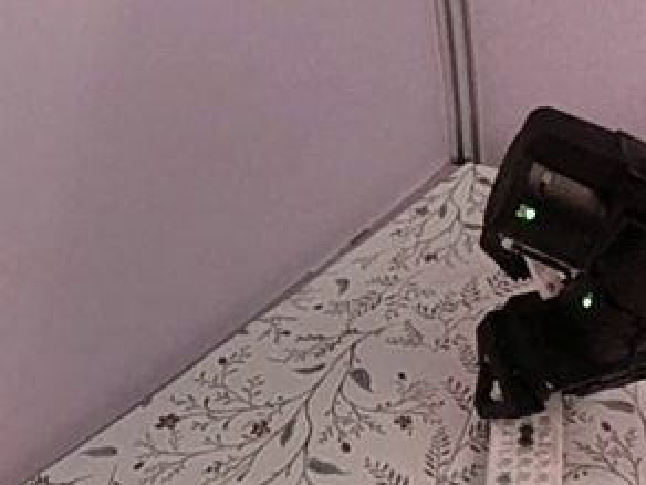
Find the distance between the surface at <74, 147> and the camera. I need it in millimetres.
510 mm.
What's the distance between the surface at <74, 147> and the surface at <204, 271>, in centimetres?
I get 17.3 cm.
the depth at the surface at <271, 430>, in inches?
I'd estimate 21.6 in.
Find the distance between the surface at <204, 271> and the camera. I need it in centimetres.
63.7 cm, roughly.
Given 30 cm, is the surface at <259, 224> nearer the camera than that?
No
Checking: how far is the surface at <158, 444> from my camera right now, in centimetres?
It's about 54.7 cm away.
